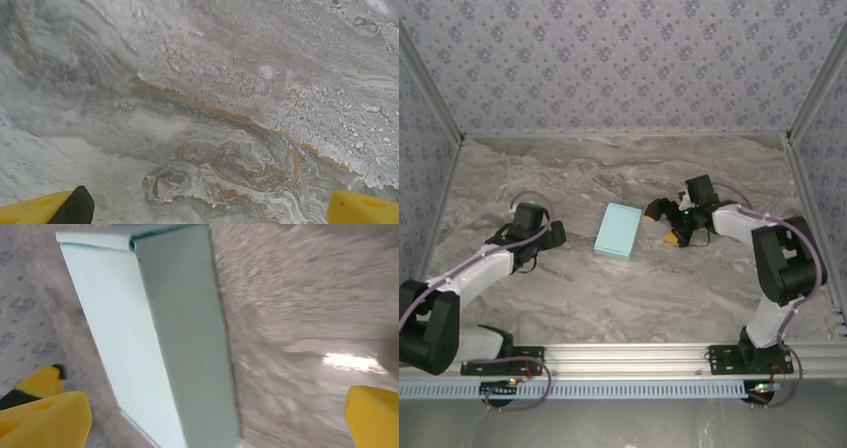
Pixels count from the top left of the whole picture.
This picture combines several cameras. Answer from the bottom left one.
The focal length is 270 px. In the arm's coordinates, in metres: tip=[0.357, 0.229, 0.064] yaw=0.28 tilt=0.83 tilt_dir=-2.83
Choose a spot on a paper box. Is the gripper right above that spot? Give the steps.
Paper box: pixel (158, 361)
Spot straight below the gripper: (295, 342)
Offset right in the image ≈ -0.049 m
Offset up in the image ≈ -0.015 m
Image right, in the arm's axes = (cos(yaw), sin(yaw)) = (cos(0.28), sin(0.28)) = (0.961, 0.276)
Image up, in the arm's axes = (-sin(yaw), cos(yaw)) = (-0.276, 0.961)
Move = offset right * image right + offset up * image up = -0.049 * (0.961, 0.276) + (-0.015) * (-0.276, 0.961) = (-0.043, -0.028) m
Goal = tip + move = (0.357, 0.229) + (-0.043, -0.028) = (0.314, 0.201) m
Length of the move = sqrt((-0.043)^2 + (-0.028)^2) = 0.051 m
Lined up (within 0.02 m)? 0.051 >= 0.02, so no
